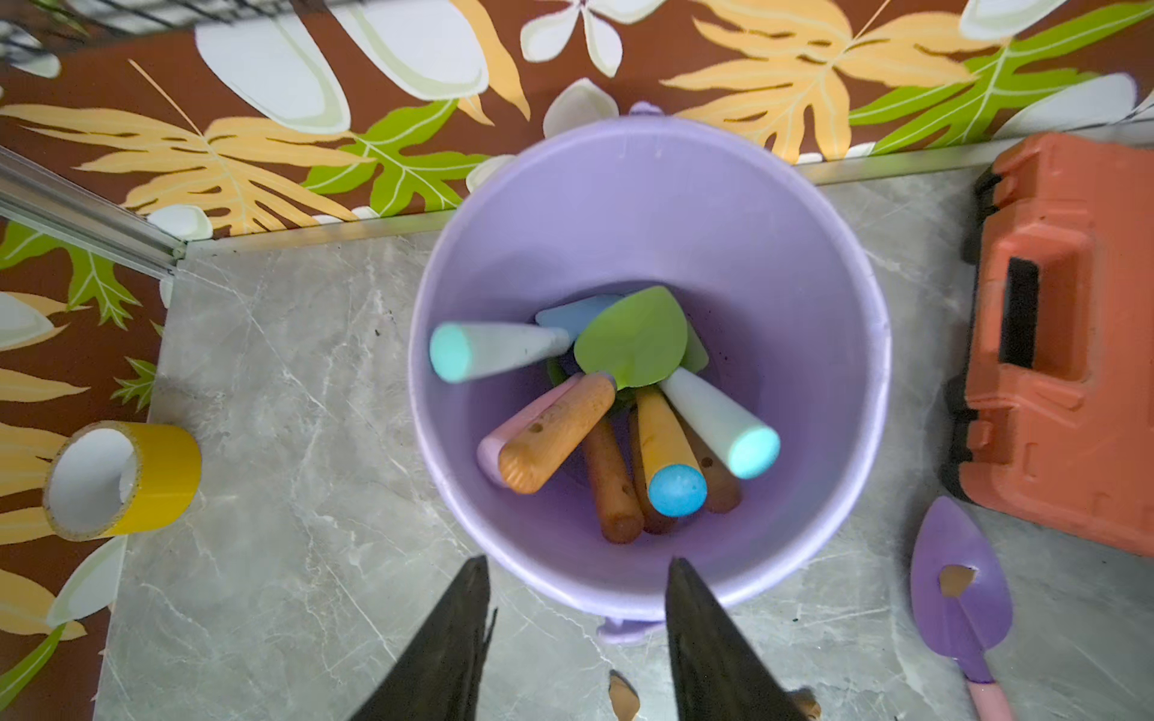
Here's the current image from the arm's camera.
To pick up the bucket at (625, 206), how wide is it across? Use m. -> 0.204
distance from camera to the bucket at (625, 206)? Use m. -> 0.232
